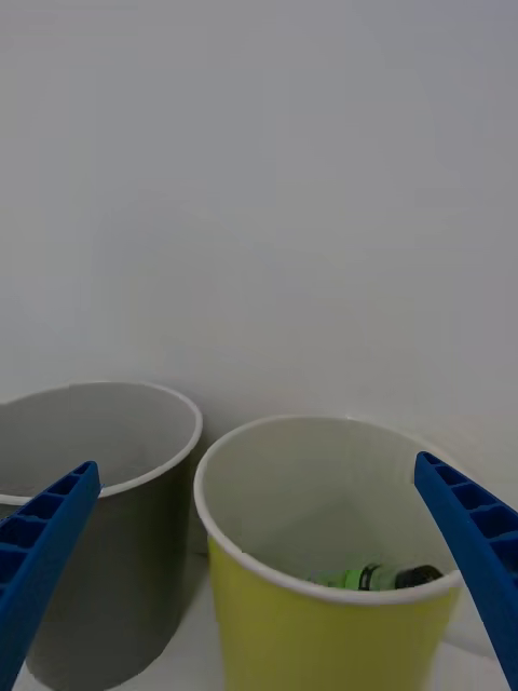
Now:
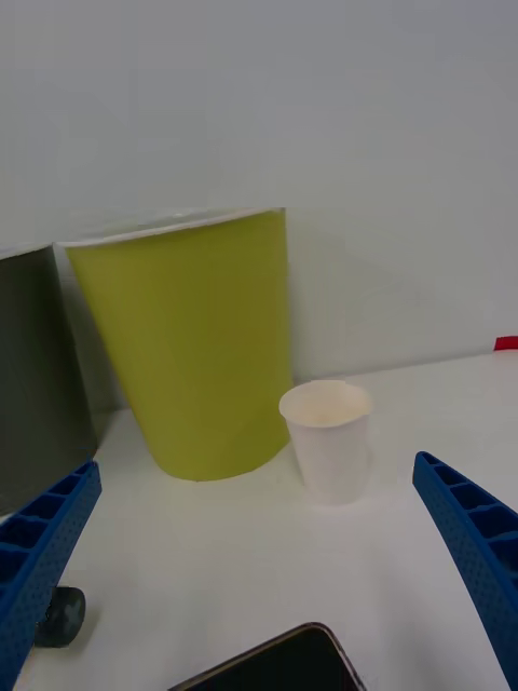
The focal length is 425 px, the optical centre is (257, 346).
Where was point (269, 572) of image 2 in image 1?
out of view
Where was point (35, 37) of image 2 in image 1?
[248, 211]
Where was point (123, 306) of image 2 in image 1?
[240, 607]
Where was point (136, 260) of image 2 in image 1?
[269, 595]
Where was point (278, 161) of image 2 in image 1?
[489, 410]
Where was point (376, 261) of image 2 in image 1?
out of view
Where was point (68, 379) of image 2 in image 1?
[169, 574]
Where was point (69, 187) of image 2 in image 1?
[235, 356]
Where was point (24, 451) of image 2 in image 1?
[101, 650]
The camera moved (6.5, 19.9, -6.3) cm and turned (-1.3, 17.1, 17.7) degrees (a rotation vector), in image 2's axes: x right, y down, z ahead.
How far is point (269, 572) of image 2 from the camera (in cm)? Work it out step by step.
In image 1: out of view, so can't triangulate
Depth ~ 29.1 cm
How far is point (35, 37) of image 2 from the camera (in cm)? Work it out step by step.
In image 1: (248, 211)
Lens distortion: small
Corrected for the turn = (248, 211) rotated by (1.3, -17.1, -17.7) degrees = (71, 221)
Parallax in y = 221 - 37 = 184 px
Pixels from centre = 221 - 346 = -125 px
Depth = (focal length * move down - pixels from centre * move ahead) / parallax = (425 * 19.9 - (-125) * (-6.3)) / 184 = (8457.5 - 787.5) / 184 = 7670 / 184 = 41.7 cm
